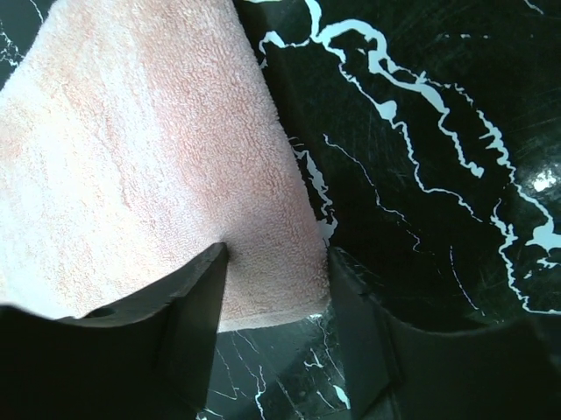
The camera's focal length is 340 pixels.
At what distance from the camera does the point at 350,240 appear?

approx. 14.8cm

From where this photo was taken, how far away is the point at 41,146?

approx. 21.1cm

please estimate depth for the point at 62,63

approx. 17.2cm

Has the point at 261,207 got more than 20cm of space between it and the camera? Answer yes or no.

no

